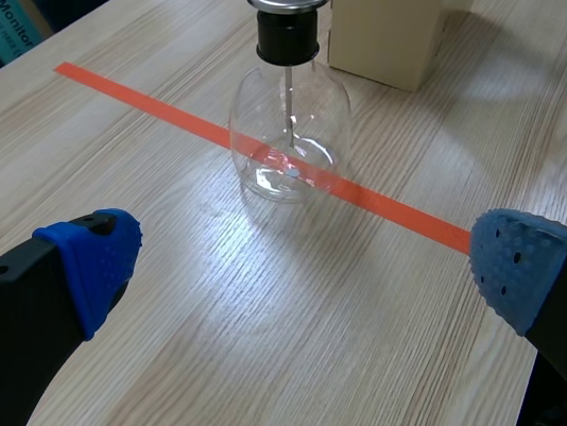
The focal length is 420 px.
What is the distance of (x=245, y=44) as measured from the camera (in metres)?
0.467

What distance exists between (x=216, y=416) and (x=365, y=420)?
8.8cm

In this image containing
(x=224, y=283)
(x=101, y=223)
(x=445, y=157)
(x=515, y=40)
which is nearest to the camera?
(x=101, y=223)

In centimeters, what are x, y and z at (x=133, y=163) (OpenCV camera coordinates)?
(-13.5, -4.5, 37.0)

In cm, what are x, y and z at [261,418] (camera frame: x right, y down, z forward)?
(-1.3, 12.1, 24.6)

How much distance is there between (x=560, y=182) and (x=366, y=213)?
159mm

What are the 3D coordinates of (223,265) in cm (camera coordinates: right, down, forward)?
(-4.4, 3.8, 30.6)

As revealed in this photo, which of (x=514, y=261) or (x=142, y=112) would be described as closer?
(x=514, y=261)

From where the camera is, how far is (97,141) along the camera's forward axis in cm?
38.9

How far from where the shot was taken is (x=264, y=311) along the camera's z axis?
28.4 centimetres

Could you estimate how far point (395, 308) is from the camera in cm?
28.1

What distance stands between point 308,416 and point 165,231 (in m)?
0.171

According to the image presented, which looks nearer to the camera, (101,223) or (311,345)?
(101,223)

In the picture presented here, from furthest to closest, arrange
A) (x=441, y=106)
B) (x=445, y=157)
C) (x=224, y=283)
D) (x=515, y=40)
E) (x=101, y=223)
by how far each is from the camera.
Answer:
(x=515, y=40) > (x=441, y=106) > (x=445, y=157) > (x=224, y=283) > (x=101, y=223)

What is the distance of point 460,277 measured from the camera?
292 mm

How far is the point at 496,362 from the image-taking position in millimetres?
258

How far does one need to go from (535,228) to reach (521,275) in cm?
1.1

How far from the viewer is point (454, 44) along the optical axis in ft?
1.479

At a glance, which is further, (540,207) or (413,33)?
(413,33)

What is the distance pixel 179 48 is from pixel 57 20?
208mm

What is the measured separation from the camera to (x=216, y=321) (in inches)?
11.09

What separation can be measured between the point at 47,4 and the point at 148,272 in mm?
439

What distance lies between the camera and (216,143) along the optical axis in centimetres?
37.9
